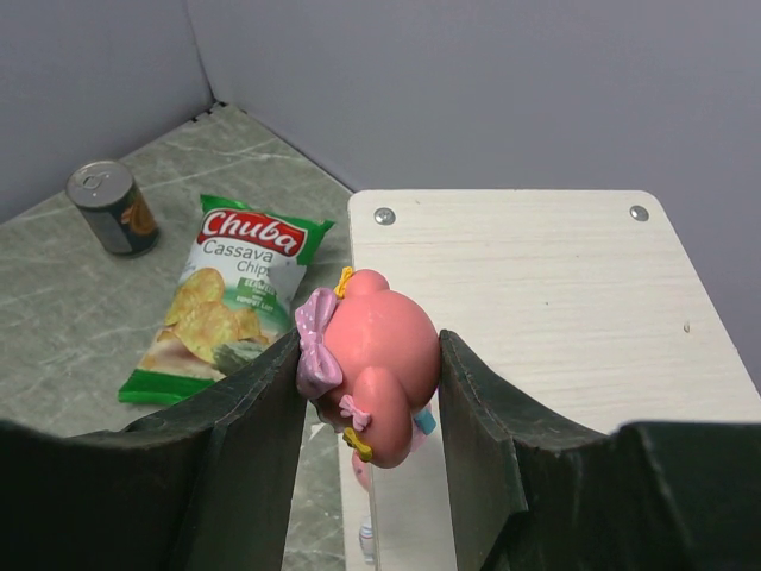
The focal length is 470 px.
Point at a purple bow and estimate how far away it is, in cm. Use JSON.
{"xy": [318, 374], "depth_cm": 12.1}
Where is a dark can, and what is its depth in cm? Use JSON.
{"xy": [101, 189], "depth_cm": 54.3}
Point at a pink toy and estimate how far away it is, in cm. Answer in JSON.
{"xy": [369, 365], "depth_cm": 12.3}
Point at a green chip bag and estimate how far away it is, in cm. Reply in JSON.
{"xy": [250, 258], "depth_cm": 53.7}
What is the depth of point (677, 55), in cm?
32.8
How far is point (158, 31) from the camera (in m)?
0.670
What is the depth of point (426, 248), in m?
0.255
